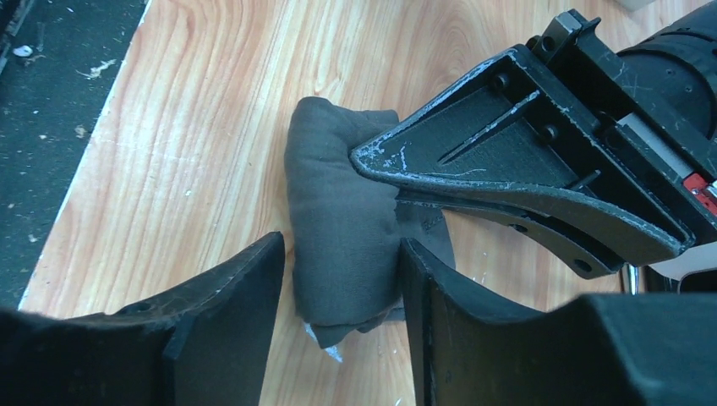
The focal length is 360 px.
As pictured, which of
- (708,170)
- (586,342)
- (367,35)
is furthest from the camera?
(367,35)

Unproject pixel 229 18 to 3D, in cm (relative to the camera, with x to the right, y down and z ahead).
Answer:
(-5.8, -8.5, 16.8)

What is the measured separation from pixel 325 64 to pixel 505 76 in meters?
0.089

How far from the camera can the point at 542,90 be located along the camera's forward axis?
141mm

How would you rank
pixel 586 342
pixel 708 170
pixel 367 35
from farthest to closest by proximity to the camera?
1. pixel 367 35
2. pixel 708 170
3. pixel 586 342

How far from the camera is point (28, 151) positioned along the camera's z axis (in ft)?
0.463

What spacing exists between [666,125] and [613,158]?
0.020 meters

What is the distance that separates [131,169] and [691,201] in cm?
20.1

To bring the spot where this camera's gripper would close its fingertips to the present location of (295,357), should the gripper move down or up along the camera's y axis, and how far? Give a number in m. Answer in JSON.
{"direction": "down", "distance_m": 0.051}

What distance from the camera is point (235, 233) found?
0.511 ft

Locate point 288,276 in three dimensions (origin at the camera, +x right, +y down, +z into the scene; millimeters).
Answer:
(-30, 34, 164)

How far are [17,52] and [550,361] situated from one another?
0.201 m

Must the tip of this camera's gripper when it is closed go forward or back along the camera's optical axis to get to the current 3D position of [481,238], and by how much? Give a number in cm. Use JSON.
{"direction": "forward", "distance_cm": 7.6}

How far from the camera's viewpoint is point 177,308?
3.10 inches

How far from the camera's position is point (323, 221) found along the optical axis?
0.450 feet

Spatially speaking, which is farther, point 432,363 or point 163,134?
point 163,134

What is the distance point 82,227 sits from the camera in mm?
130

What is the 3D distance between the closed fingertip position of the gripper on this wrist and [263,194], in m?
0.043

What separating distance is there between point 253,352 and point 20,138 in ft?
0.413

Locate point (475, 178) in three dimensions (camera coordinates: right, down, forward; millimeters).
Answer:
(48, -9, 145)

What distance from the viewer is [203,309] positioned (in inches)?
3.06

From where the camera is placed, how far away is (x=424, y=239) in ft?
0.616

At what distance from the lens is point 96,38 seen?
0.516 ft

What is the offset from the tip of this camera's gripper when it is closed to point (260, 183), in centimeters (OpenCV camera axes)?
(-3.7, -2.6, 1.5)

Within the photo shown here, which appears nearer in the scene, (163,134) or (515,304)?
(515,304)

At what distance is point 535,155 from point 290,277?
11.7 cm
